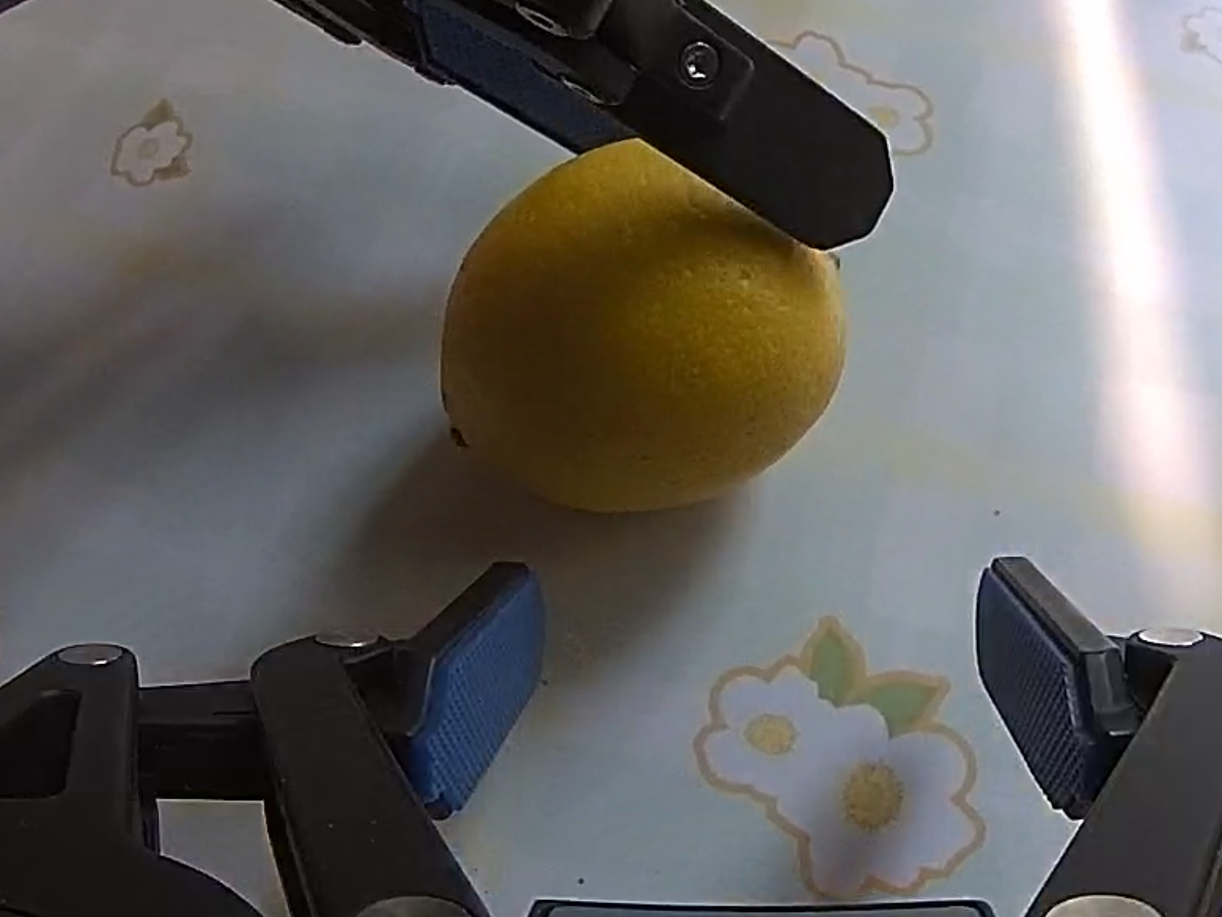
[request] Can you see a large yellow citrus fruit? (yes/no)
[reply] yes
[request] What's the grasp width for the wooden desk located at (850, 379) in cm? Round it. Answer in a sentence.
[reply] There isn't a wooden desk in this view.
